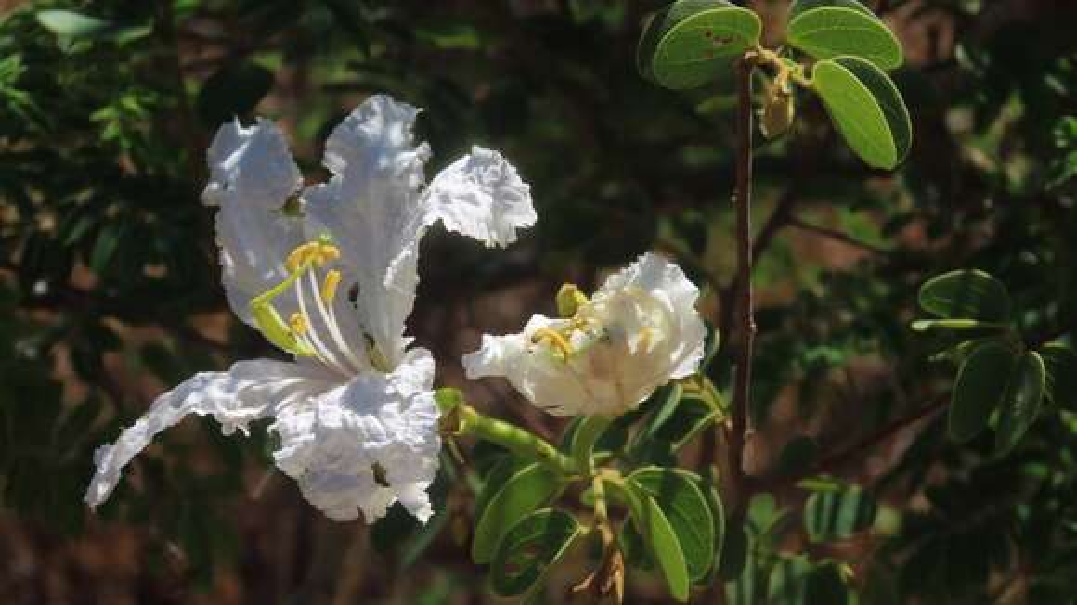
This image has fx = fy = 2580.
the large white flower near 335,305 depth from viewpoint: 49.2 cm
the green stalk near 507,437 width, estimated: 0.4 cm
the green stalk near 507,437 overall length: 2.8 cm
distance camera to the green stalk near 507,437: 46.7 cm
